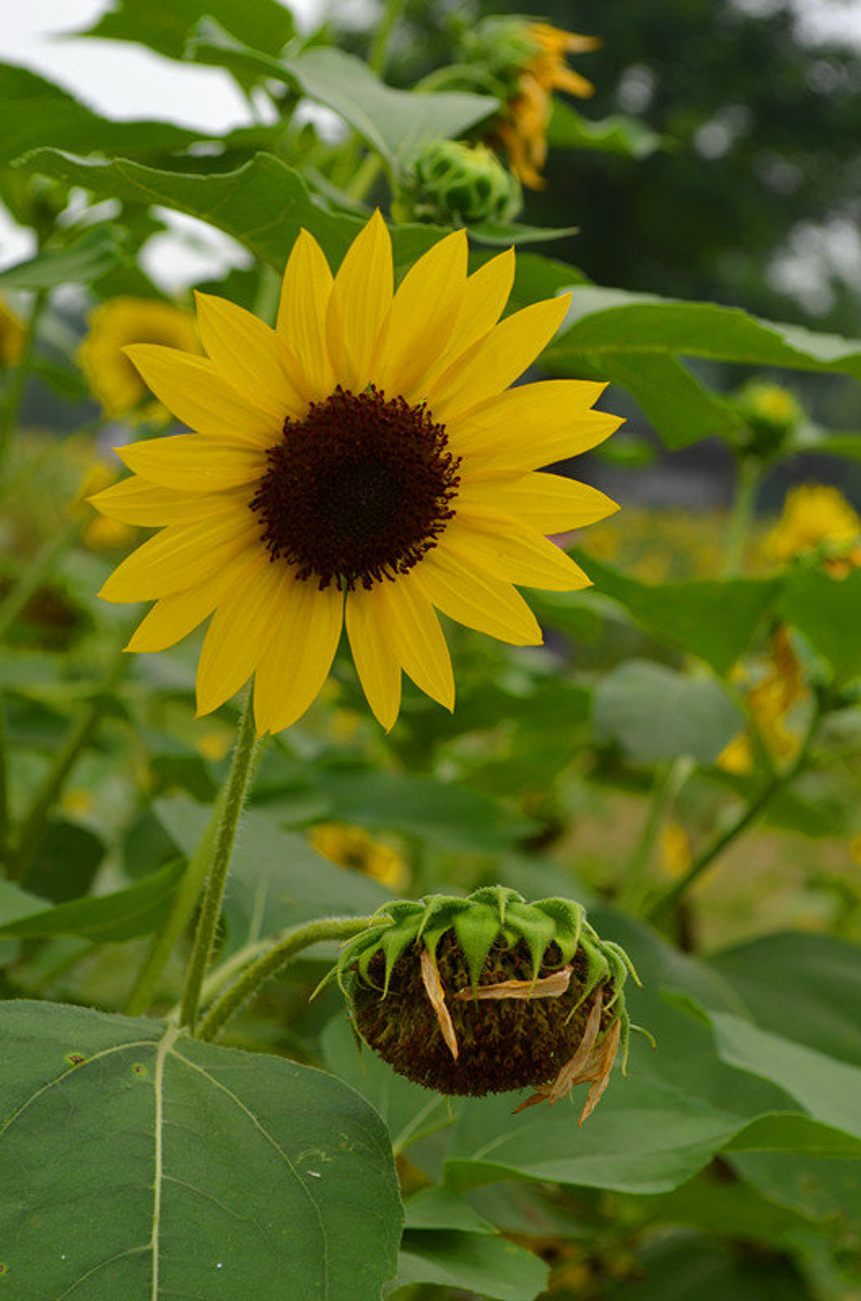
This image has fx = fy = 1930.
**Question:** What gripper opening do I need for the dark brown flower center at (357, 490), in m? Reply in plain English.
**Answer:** The breadth of the dark brown flower center at (357, 490) is about 0.048 m.

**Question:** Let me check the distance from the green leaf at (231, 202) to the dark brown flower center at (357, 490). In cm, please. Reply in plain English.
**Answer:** As the crow flies, the green leaf at (231, 202) to the dark brown flower center at (357, 490) is 8.5 cm.

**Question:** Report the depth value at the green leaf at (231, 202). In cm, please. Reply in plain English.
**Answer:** The distance between the lens and the green leaf at (231, 202) is 50.7 cm.

